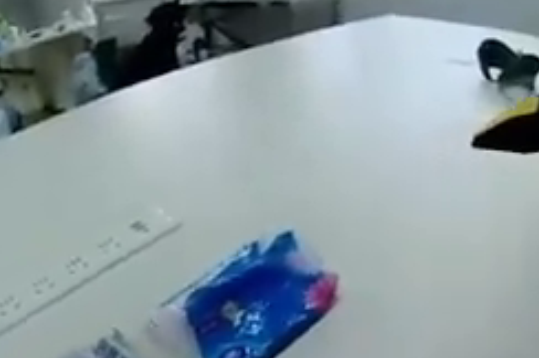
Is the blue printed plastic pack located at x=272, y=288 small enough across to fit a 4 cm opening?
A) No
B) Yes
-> A)
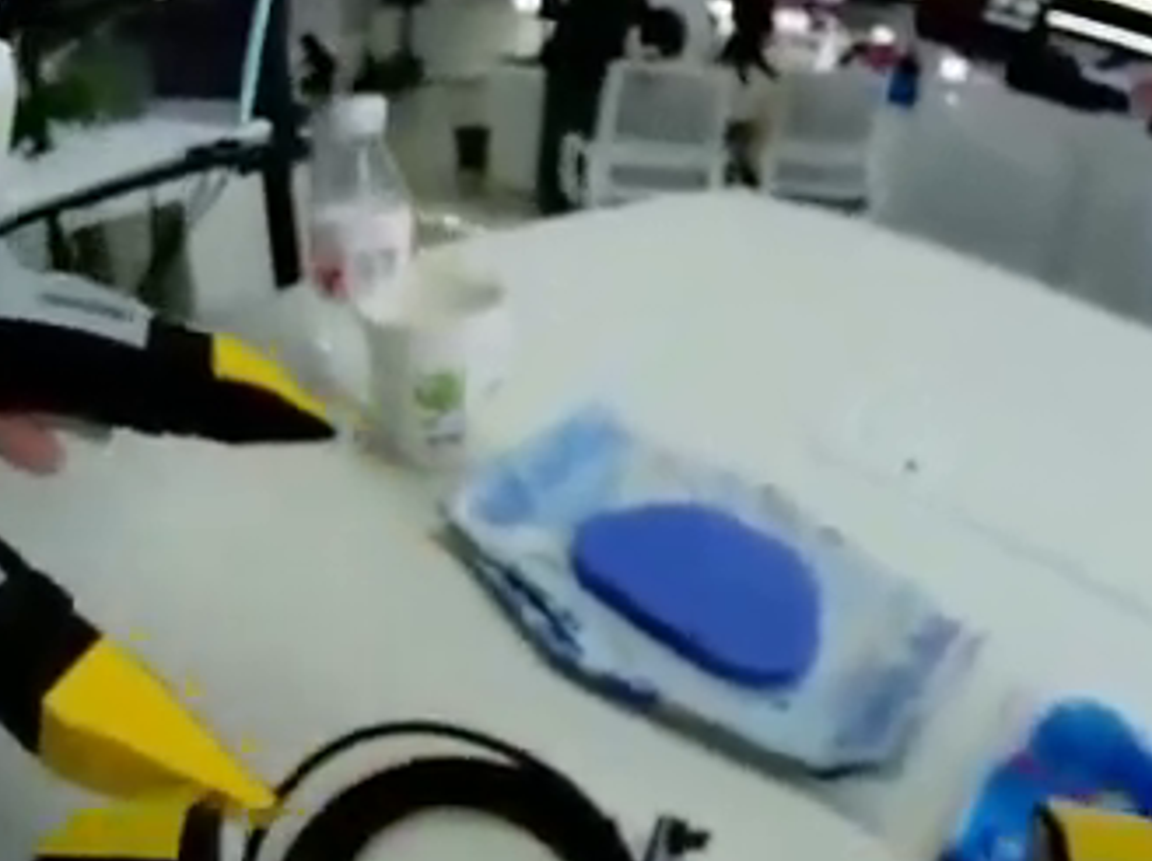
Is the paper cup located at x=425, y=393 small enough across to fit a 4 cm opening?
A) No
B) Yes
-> A)
